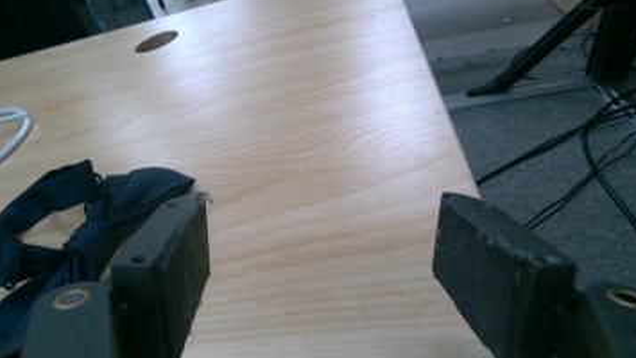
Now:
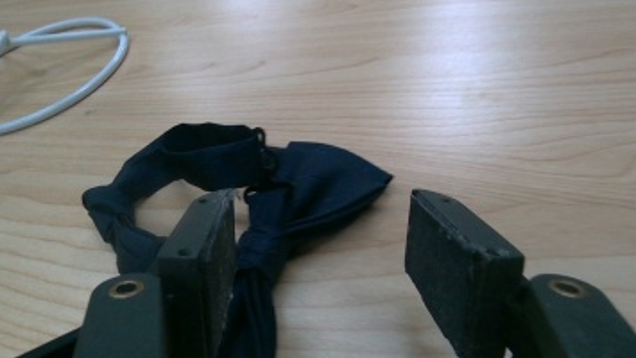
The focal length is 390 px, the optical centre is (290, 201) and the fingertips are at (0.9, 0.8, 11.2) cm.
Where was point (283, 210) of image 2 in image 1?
[104, 211]
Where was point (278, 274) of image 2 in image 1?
[108, 255]
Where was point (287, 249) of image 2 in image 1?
[110, 236]
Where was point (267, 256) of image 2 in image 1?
[89, 242]
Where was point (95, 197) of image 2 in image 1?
out of view
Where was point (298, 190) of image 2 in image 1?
[117, 197]
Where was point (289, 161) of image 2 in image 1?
[120, 181]
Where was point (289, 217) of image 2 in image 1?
[110, 215]
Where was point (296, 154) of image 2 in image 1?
[129, 176]
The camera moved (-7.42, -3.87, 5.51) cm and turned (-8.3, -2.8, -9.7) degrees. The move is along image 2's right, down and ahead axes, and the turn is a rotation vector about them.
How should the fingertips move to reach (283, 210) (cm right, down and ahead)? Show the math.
Same point in image 1: (104, 211)
Lens distortion: small
Corrected for the turn = (104, 211) rotated by (8.3, 2.8, 9.7) degrees = (130, 125)
Disparity in x = 130 − 283 = -153 px
Pixels from centre = 130 − 290 = -160 px
Depth = (focal length × move right − pixels from centre × move ahead) / disparity = (390 × (-7.42) − (-160) × 5.51) / (-153) = (-2893.8 − (-881.6)) / (-153) = -2012.2 / (-153) = 13.2 cm
Right of the camera = (x − centre x) × depth / focal length = (283 − 290) × 13.2 / 390 = -0.2 cm
Down from the camera = (y − centre y) × depth / focal length = (210 − 201) × 13.2 / 390 = 0.3 cm
Offset = (right, down, depth) − fingertips = (-0.2, 0.3, 13.2) − (0.9, 0.8, 11.2) = (-1.1, -0.5, 2.0) cm
Between the fingers? no
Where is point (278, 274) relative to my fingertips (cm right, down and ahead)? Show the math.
Same point in image 1: (108, 255)
Lens distortion: small
Corrected for the turn = (108, 255) rotated by (8.3, 2.8, 9.7) degrees = (130, 169)
Disparity in x = 130 − 278 = -148 px
Pixels from centre = 130 − 290 = -160 px
Depth = (focal length × move right − pixels from centre × move ahead) / disparity = (390 × (-7.42) − (-160) × 5.51) / (-148) = (-2893.8 − (-881.6)) / (-148) = -2012.2 / (-148) = 13.6 cm
Right of the camera = (x − centre x) × depth / focal length = (278 − 290) × 13.6 / 390 = -0.4 cm
Down from the camera = (y − centre y) × depth / focal length = (274 − 201) × 13.6 / 390 = 2.5 cm
Offset = (right, down, depth) − fingertips = (-0.4, 2.5, 13.6) − (0.9, 0.8, 11.2) = (-1.3, 1.7, 2.4) cm
Between the fingers? no
